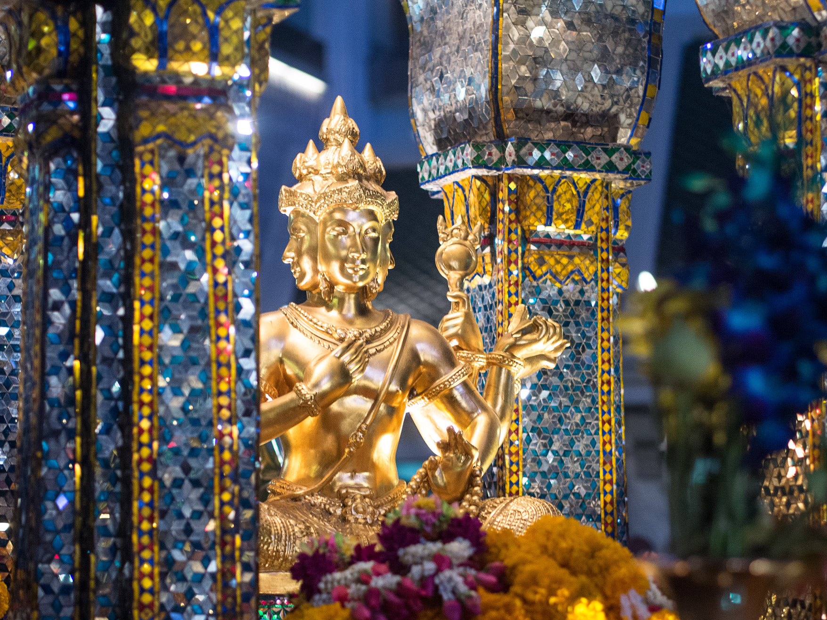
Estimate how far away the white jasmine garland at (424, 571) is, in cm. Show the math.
Opposite edges: (409, 570), (439, 570)
Actual span ≈ 8.4 cm
Span in the image = 439 - 409 = 30 px
Focal length ≈ 2460 px
Depth = focal length × actual span / span in the image = 2460 × 8.4 / 30 = 688.8 cm
